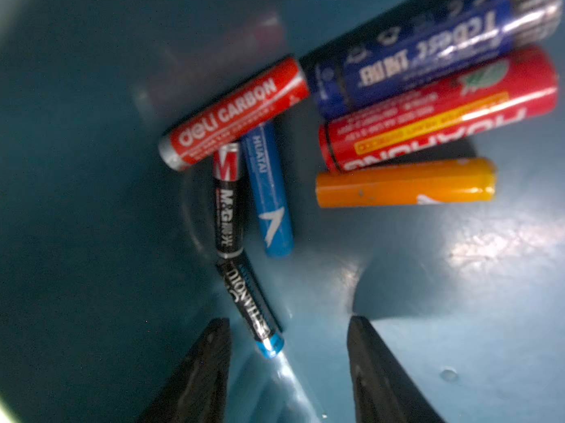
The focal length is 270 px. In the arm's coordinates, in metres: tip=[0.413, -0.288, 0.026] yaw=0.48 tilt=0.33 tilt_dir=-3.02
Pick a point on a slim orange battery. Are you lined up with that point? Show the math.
Slim orange battery: pixel (459, 180)
Where the gripper would land: (303, 300)
Error right in the image ≈ 0.042 m
Error up in the image ≈ 0.056 m
Image right, in the arm's axes = (cos(yaw), sin(yaw)) = (cos(0.48), sin(0.48)) = (0.887, 0.462)
Image up, in the arm's axes = (-sin(yaw), cos(yaw)) = (-0.462, 0.887)
Move = error right × image right + error up × image up = 0.042 × (0.887, 0.462) + 0.056 × (-0.462, 0.887) = (0.011, 0.069) m
Target = tip + move = (0.413, -0.288) + (0.011, 0.069) = (0.424, -0.219) m
Length of the move = √(0.011² + 0.069²) = 0.070 m
Lined up (within 0.02 m)? 0.070 ≥ 0.02, so no
